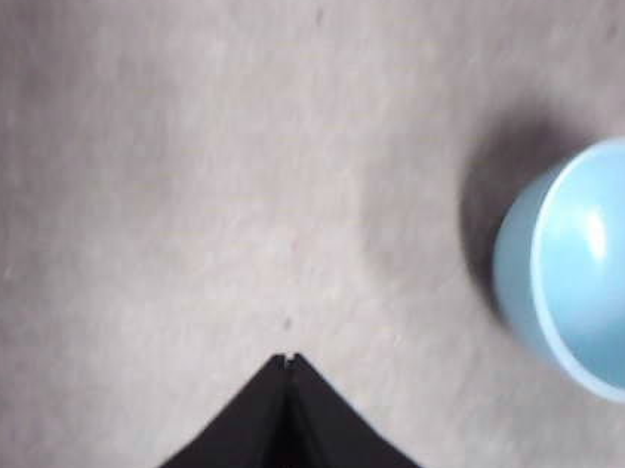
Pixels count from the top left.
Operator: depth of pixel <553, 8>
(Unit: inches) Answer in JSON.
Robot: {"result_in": 15.1}
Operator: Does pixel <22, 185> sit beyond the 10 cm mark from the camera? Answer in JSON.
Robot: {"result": true}
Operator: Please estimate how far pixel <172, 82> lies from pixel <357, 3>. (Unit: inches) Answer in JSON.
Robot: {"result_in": 4.1}
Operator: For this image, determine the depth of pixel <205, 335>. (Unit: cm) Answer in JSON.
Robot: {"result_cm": 28.4}
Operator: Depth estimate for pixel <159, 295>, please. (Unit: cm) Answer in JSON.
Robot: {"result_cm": 27.7}
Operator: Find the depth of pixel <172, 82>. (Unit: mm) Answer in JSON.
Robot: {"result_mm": 287}
